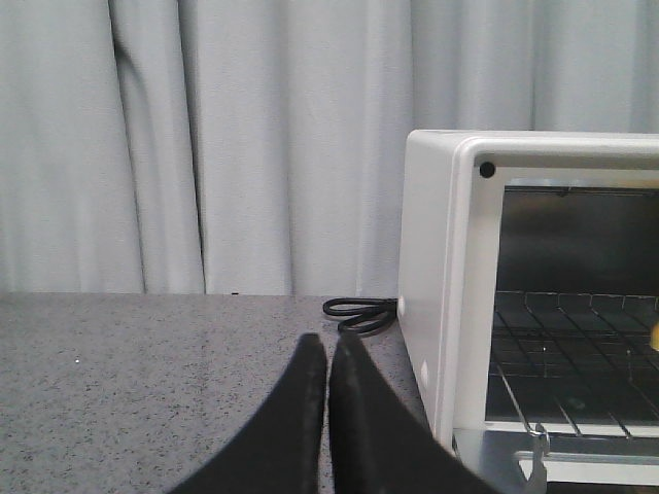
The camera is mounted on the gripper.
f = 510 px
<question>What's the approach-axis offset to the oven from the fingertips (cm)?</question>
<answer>28.2 cm</answer>
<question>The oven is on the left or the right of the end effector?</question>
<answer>Right</answer>
